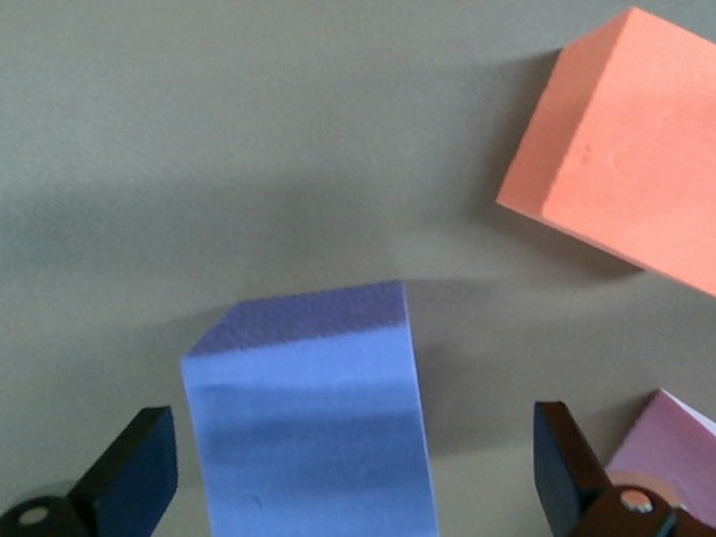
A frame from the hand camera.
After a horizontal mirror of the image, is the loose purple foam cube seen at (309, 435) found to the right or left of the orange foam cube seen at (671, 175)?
Right.
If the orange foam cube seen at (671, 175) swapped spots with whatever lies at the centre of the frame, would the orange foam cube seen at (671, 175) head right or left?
Left.
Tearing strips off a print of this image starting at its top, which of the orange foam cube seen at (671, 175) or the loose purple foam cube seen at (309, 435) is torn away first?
The orange foam cube.
